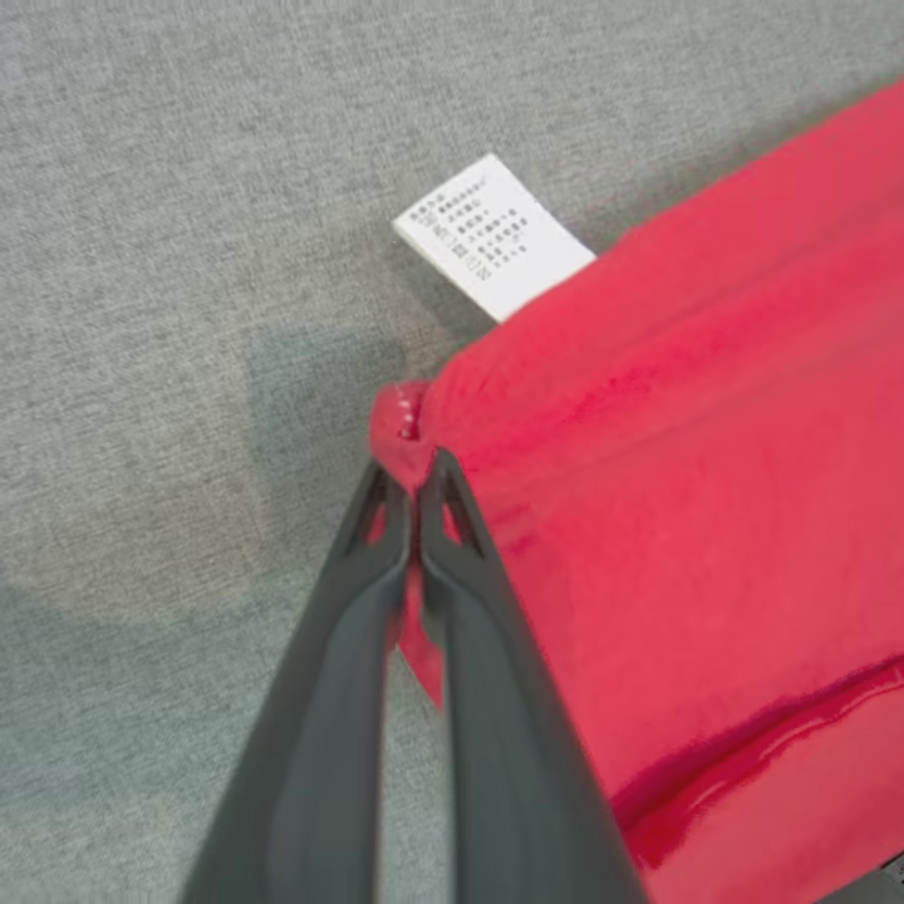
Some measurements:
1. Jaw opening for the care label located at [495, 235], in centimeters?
That'd be about 3.1 centimeters.
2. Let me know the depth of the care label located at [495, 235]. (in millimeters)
126 millimeters from the camera.
